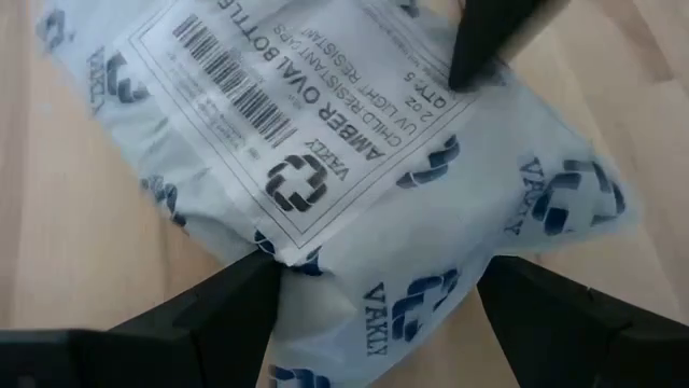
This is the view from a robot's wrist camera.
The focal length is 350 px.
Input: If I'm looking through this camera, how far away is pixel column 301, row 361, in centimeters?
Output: Approx. 9.3 cm.
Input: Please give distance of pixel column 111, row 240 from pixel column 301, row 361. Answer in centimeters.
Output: Approx. 9.1 cm.
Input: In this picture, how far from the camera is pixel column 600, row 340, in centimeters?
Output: Approx. 6.0 cm.
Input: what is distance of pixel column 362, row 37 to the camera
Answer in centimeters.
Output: Approx. 9.6 cm.
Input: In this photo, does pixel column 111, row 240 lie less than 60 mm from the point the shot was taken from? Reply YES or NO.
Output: NO.
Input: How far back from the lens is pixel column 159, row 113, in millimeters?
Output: Approx. 95 mm.
